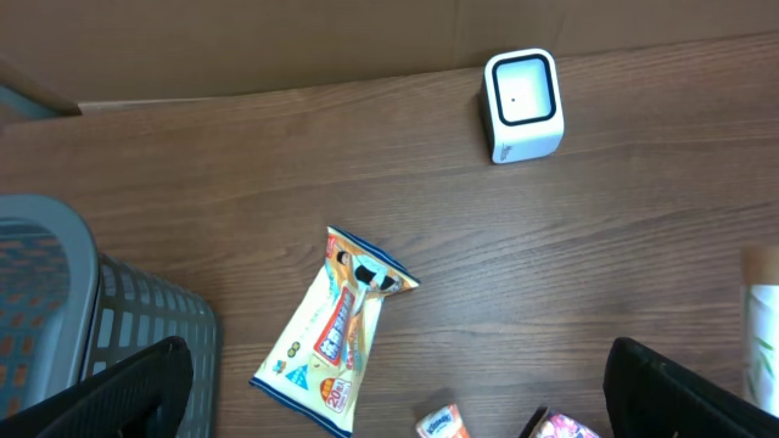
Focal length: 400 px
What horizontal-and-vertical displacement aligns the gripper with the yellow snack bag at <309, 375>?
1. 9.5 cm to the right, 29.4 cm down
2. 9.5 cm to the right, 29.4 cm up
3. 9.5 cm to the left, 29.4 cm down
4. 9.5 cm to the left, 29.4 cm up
3
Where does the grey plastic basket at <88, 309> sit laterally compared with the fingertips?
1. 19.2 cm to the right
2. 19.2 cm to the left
2
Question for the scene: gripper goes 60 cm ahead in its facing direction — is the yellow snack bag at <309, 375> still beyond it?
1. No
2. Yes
1
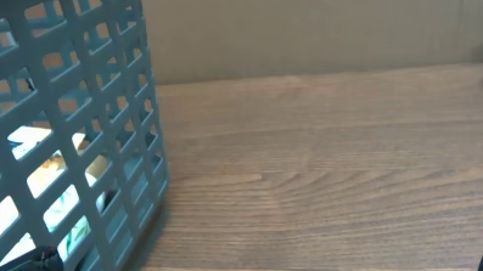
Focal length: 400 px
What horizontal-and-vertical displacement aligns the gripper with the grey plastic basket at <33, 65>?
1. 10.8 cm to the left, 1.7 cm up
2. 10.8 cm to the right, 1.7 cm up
1
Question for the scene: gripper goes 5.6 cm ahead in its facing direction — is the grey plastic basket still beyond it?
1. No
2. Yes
2
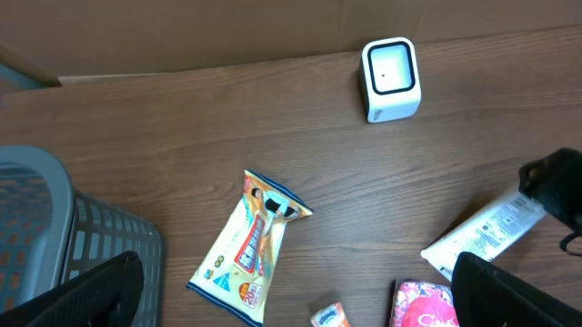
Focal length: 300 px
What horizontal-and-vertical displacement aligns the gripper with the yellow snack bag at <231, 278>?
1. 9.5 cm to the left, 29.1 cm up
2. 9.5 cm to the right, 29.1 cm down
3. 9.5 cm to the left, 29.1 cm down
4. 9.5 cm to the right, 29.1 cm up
3
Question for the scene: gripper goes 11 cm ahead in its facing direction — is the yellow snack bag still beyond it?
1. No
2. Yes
2
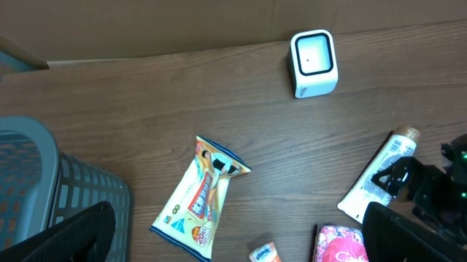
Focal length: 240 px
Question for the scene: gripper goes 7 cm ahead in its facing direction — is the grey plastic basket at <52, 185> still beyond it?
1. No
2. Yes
2
